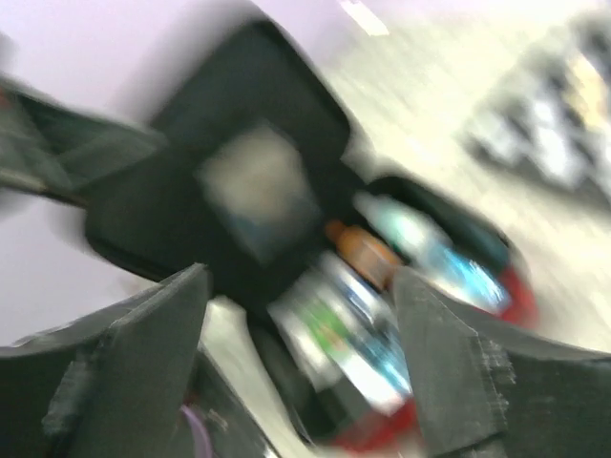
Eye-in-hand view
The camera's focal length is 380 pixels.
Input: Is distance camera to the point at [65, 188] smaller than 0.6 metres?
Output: Yes
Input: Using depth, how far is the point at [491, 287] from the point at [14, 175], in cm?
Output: Approx. 39.5 centimetres
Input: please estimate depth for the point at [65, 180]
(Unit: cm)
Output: Approx. 28.1 centimetres
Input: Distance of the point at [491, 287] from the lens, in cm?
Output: Approx. 34.7 centimetres
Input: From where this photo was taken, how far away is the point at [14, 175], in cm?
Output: Approx. 25.9 centimetres
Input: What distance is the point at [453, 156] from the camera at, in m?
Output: Approx. 0.474 metres
